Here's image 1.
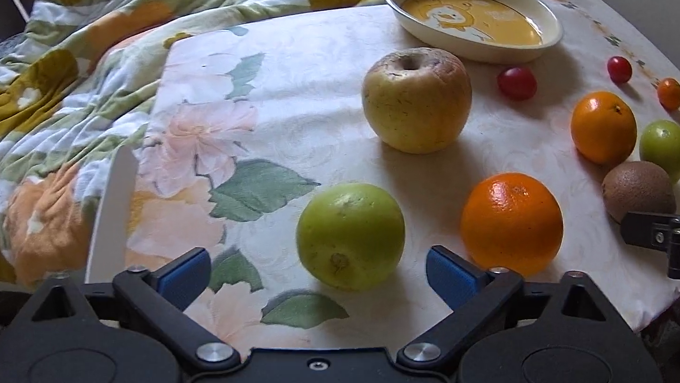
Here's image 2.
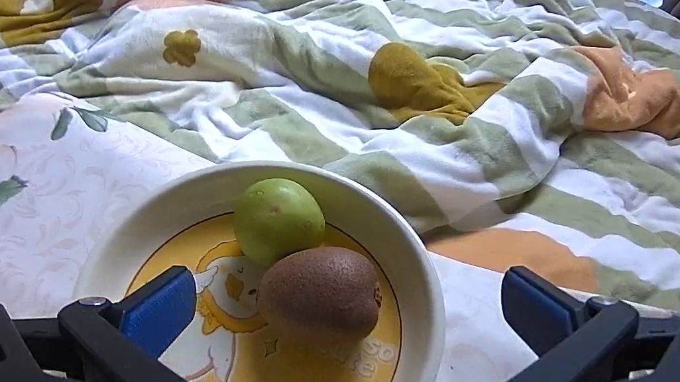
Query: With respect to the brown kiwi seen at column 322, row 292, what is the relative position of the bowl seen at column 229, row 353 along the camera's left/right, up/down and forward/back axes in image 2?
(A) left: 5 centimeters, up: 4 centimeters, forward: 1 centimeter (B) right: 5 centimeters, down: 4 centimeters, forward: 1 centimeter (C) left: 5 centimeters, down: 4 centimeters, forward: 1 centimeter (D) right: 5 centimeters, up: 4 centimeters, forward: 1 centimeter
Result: C
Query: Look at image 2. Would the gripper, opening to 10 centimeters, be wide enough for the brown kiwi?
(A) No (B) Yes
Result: B
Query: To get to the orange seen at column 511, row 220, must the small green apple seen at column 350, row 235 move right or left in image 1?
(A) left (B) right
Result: B
